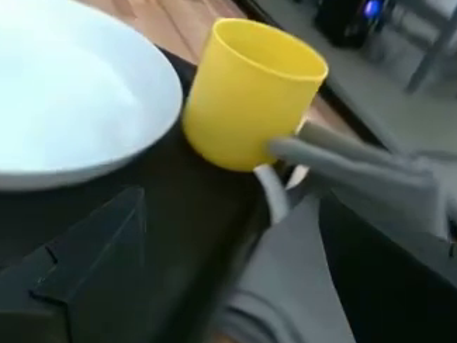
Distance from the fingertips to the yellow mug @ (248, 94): 20 cm.
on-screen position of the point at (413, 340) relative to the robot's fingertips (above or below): Below.
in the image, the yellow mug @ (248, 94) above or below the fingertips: Above.
